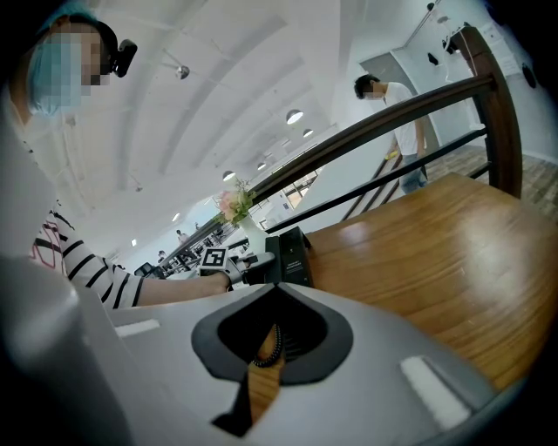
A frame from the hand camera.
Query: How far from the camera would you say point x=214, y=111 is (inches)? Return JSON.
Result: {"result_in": 121.8}
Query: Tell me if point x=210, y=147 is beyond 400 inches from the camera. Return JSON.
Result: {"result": false}
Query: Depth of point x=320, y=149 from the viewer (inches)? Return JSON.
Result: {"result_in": 19.7}
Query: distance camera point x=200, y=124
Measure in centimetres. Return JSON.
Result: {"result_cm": 327.8}
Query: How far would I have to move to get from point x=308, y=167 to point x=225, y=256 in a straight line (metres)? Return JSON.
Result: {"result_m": 0.482}
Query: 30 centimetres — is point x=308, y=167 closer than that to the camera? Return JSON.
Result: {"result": false}
